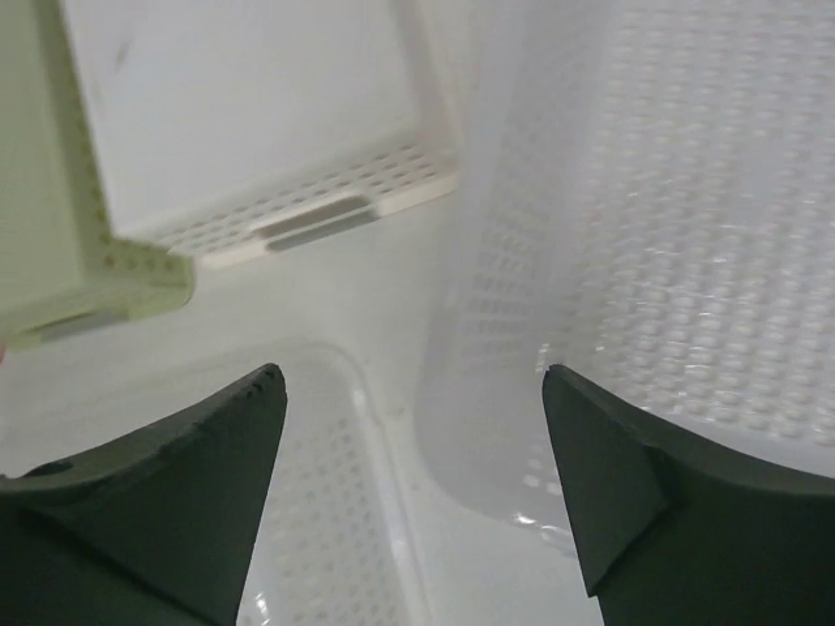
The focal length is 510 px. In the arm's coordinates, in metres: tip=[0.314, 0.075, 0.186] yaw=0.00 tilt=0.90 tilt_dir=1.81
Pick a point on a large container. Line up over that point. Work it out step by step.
Large container: pixel (326, 522)
Going straight down, the gripper lands at: (496, 341)
Gap right in the picture ≈ -0.116 m
Gap up in the picture ≈ -0.126 m
Picture right, in the arm's axes = (cos(yaw), sin(yaw)) = (cos(0.00), sin(0.00)) = (1.000, 0.000)
Picture up, in the arm's axes = (-sin(yaw), cos(yaw)) = (0.000, 1.000)
Move = gap right × picture right + gap up × picture up = -0.116 × (1.000, 0.000) + (-0.126) × (0.000, 1.000) = (-0.116, -0.126) m
Target = tip + move = (0.314, 0.075) + (-0.116, -0.126) = (0.198, -0.051) m
Distance to move = √((-0.116)² + (-0.126)²) = 0.171 m
Lined up before the move (within 0.02 m)? 0.171 ≥ 0.02, so no
